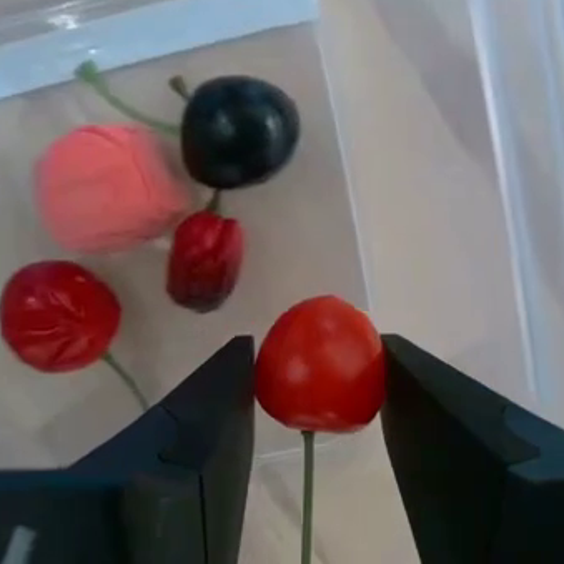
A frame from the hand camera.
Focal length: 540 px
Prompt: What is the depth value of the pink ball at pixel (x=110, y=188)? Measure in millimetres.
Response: 107 mm or so.

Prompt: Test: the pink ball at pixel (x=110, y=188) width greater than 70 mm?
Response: no

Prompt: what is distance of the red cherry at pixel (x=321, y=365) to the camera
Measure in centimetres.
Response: That's 9.2 cm.

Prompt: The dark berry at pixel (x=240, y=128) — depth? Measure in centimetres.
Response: 11.1 cm or so.

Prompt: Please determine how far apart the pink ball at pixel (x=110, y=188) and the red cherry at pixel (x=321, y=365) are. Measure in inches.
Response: Close to 2.1 in.

